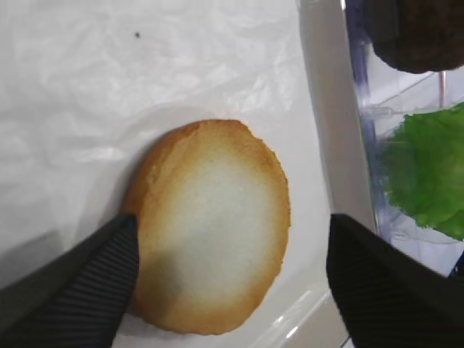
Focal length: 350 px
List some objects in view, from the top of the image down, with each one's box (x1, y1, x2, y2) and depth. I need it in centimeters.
white paper sheet: [0, 0, 330, 348], 13.5 cm
clear plastic container: [345, 0, 464, 273], 29.3 cm
brown burger patty: [365, 0, 464, 73], 23.3 cm
green lettuce leaf: [382, 103, 464, 240], 27.0 cm

